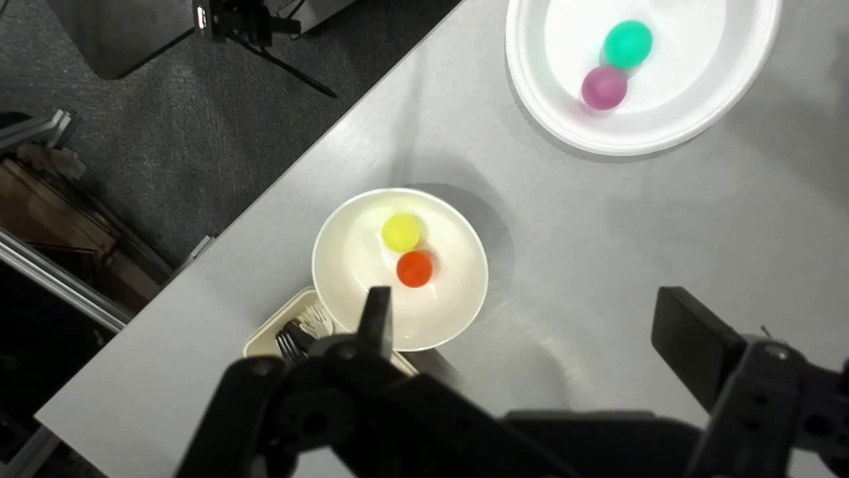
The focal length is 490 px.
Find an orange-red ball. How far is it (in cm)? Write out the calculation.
Location: (414, 269)
Edge pixels: (396, 269), (433, 269)
Span in pixels = 433 - 396 = 37 px
Actual span ≈ 4.0 cm
Depth = focal length * actual span / span in pixels = 490 * 4.0 / 37 = 53.0 cm
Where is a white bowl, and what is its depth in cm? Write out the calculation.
Location: (454, 301)
Edge pixels: (318, 233), (483, 302)
Span in pixels = sqrt((483 - 318)^2 + (302 - 233)^2) = 179 px
Actual span ≈ 17.6 cm
Depth = focal length * actual span / span in pixels = 490 * 17.6 / 179 = 48.2 cm
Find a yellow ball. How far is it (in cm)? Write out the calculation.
Location: (400, 232)
Edge pixels: (381, 233), (421, 233)
Span in pixels = 421 - 381 = 40 px
Actual span ≈ 4.2 cm
Depth = focal length * actual span / span in pixels = 490 * 4.2 / 40 = 51.5 cm
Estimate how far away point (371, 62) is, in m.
1.235
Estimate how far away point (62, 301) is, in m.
1.183
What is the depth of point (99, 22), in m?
0.509
